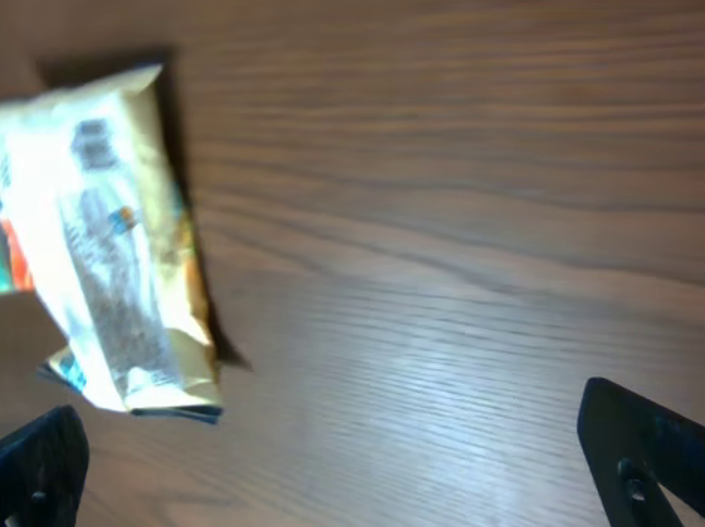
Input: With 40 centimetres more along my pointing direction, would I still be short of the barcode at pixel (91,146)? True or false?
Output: false
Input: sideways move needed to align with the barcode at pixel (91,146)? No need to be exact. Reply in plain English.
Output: The side-to-side move that centers the gripper on the barcode at pixel (91,146) is 12 centimetres to the left.
